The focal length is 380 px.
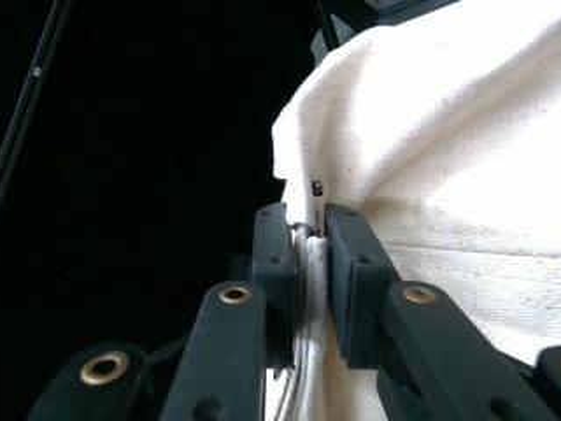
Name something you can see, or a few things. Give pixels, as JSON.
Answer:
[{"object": "cloth", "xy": [500, 176]}]

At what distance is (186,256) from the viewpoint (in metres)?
1.18

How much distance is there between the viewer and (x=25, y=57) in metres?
0.89

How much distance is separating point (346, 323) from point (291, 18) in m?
1.50

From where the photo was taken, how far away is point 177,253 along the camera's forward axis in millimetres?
1164

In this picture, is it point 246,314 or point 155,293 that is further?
point 155,293

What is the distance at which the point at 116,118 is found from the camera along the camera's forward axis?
1.02 m

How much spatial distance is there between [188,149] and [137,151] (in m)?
0.15

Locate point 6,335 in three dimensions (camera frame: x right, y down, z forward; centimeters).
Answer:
(-68.9, 31.5, 93.7)

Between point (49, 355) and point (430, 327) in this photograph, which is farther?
point (49, 355)

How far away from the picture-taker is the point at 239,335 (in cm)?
6.1

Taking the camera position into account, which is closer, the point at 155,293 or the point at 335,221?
the point at 335,221

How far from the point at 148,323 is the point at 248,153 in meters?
0.62

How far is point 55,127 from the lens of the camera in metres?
0.94

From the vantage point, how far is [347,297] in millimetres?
80

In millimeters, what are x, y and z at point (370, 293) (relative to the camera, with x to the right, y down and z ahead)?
(18, 17, 78)

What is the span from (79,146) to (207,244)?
1.531ft

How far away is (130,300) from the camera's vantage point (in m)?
1.10
